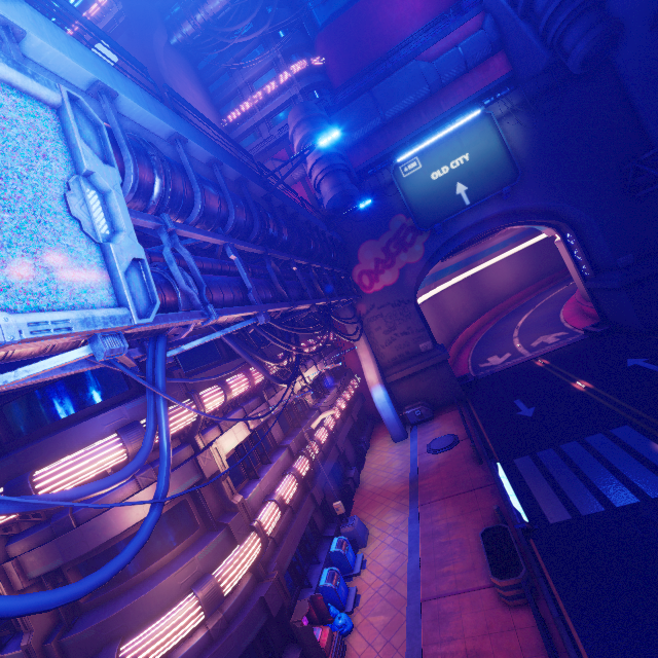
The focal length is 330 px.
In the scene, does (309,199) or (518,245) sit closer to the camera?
(309,199)

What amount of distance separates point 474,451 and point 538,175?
19.6m

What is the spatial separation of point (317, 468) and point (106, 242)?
15.7 meters

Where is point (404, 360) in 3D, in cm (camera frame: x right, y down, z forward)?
(617, 256, 2686)

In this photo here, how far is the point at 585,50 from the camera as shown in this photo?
1852 centimetres

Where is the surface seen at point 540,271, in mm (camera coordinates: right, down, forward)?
(37187, -10043, 57906)

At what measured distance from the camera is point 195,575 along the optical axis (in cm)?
909

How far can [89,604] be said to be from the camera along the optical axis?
870 centimetres

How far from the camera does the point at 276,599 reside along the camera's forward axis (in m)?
10.3

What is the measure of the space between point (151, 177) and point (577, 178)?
2701 cm

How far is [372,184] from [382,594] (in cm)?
2494

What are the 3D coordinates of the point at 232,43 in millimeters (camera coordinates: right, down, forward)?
(-9989, -29647, 34188)

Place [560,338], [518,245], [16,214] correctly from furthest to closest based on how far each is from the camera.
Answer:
[518,245] → [560,338] → [16,214]

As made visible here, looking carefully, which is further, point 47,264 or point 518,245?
point 518,245

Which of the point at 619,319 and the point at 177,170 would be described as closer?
the point at 177,170

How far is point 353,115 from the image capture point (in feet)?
88.8

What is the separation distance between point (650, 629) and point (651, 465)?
644 centimetres

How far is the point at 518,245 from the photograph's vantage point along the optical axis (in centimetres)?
5719

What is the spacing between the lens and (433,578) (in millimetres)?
11531

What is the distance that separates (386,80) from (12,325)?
31.5m

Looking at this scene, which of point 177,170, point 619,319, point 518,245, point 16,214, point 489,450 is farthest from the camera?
point 518,245

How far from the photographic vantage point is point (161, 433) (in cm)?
593

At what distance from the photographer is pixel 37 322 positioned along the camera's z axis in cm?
313
